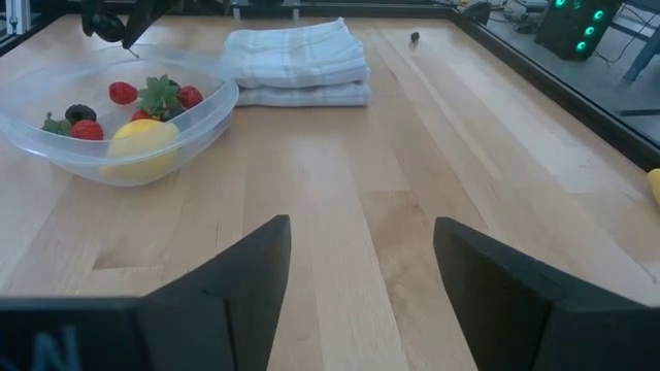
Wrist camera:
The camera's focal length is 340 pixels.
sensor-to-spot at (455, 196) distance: 28.1 centimetres
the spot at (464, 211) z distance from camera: 26.9 centimetres
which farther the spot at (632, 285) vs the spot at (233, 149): the spot at (233, 149)
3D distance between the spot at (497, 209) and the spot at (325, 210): 14.0 centimetres
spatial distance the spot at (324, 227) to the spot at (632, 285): 21.3 centimetres
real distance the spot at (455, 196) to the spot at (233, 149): 20.2 centimetres
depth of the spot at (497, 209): 27.2 centimetres
